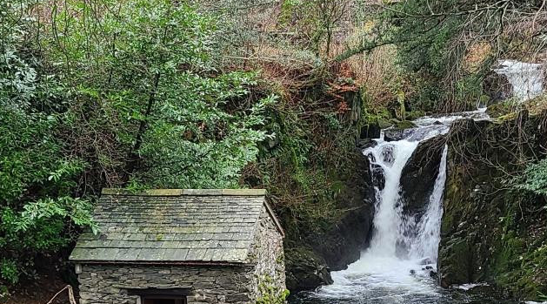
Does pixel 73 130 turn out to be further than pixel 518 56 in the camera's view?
No

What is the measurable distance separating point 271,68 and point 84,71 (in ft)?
22.4

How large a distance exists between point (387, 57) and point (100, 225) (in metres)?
12.3

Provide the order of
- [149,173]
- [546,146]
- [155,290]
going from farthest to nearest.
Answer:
[546,146] > [149,173] > [155,290]

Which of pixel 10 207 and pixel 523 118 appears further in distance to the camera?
pixel 523 118

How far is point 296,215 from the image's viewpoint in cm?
1446

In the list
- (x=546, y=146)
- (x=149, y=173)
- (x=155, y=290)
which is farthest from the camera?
(x=546, y=146)

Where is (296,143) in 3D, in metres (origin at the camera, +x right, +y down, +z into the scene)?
(0.58, -0.21, 14.76)

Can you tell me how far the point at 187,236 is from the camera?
794 centimetres

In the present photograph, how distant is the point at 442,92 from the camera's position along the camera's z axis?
13.3 m

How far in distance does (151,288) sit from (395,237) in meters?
9.30

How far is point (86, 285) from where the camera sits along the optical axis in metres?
8.04

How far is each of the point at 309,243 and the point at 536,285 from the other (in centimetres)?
516

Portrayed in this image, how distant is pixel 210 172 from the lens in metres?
9.84

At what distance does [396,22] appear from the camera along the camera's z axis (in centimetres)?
1266

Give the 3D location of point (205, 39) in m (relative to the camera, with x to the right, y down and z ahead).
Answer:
(-1.07, -1.78, 9.58)

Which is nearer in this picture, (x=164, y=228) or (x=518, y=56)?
(x=164, y=228)

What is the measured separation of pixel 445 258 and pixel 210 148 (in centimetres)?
697

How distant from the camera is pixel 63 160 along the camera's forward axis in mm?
8528

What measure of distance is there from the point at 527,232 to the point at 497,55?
4.75 m

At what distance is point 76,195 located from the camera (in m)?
9.06

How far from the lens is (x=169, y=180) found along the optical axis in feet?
31.3

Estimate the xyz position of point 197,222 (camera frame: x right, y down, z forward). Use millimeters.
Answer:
(-1001, 933, 8129)
